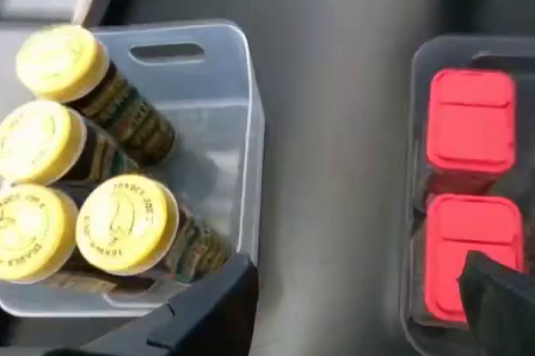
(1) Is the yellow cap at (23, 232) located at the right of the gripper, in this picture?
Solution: No
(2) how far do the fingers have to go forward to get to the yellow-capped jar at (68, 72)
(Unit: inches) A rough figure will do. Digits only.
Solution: 5
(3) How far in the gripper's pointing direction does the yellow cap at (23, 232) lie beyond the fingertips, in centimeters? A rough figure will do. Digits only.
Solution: 7
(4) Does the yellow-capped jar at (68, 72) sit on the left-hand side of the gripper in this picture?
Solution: Yes
